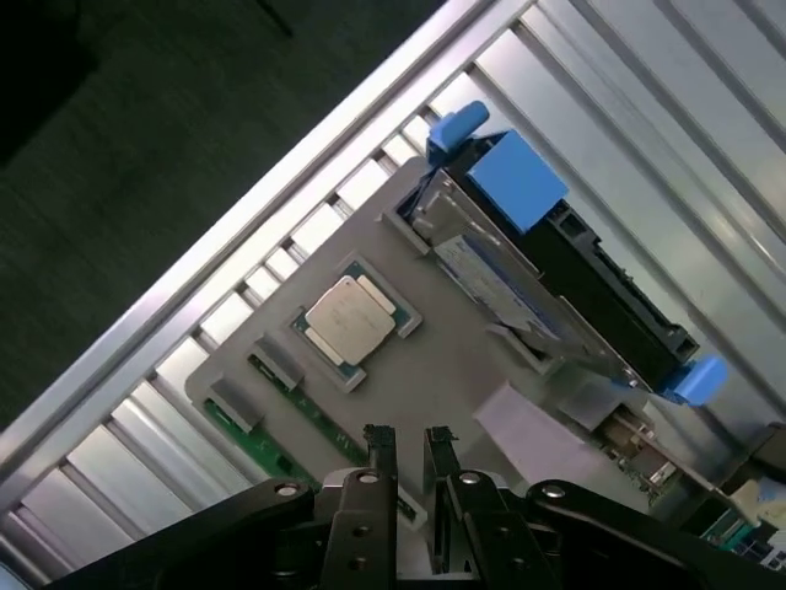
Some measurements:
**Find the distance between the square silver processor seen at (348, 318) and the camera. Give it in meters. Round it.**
0.28 meters

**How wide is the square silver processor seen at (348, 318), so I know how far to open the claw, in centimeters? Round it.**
4 centimeters

